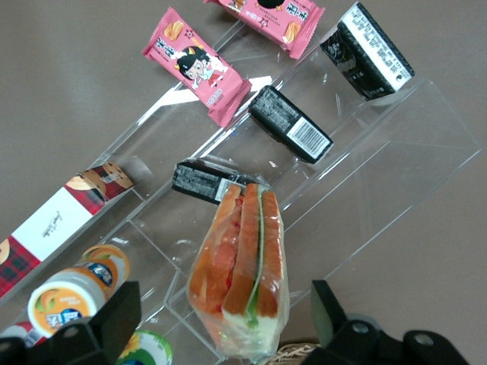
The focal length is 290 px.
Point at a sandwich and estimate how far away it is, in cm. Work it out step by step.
Position in the image: (241, 266)
Edges: (190, 276), (286, 268)
Apparent span = √((286 - 190)² + (276 - 268)²) = 96 px
Physical span ≈ 5.4 cm
Distance from the camera = focal length × physical span / apparent span = 290 × 5.4 / 96 = 16.3 cm
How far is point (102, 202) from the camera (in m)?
0.281
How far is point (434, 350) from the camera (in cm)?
8.3
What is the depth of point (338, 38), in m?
0.237
